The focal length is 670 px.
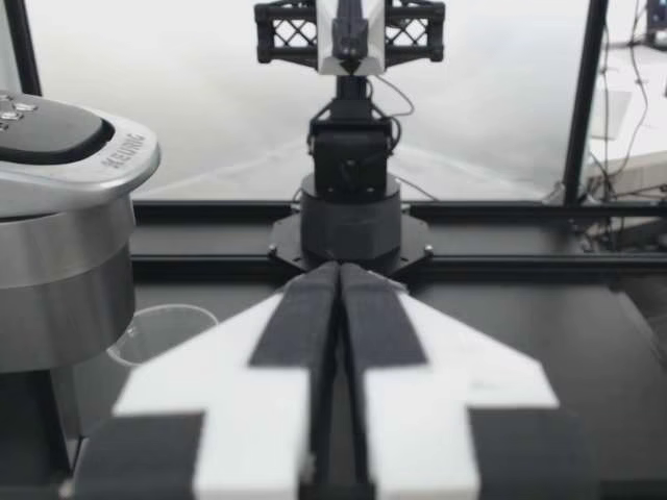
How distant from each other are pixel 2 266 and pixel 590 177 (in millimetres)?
856

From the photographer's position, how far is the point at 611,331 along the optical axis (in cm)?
66.7

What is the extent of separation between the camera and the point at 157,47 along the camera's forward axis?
2.944 feet

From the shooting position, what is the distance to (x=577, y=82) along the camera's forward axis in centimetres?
89.3

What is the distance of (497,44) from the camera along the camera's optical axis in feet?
2.969

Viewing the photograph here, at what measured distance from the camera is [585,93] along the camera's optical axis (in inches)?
34.88

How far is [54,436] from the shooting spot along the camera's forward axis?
1.494 ft

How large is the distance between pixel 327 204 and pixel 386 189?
3.05 inches

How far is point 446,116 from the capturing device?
37.63 inches

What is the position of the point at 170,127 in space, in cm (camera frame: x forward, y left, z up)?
(94.8, 26.2, 17.0)

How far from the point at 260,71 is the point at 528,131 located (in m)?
0.392

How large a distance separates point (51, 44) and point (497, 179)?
65.5 cm

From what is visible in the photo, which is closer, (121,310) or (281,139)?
(121,310)

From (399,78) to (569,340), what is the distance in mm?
456

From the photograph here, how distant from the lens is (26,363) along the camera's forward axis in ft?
1.047

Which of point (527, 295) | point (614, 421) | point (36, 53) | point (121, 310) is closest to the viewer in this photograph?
point (121, 310)

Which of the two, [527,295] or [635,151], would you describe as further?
[635,151]

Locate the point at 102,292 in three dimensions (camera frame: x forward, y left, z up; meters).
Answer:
(0.324, 0.123, -0.022)

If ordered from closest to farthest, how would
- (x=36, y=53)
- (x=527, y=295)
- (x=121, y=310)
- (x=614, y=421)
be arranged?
(x=121, y=310) → (x=614, y=421) → (x=527, y=295) → (x=36, y=53)

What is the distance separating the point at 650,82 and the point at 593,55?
0.267 metres

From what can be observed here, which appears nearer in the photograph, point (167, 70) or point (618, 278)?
point (618, 278)

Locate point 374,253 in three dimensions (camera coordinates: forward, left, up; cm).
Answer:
(75.9, -2.3, -0.8)

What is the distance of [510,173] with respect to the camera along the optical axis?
991mm
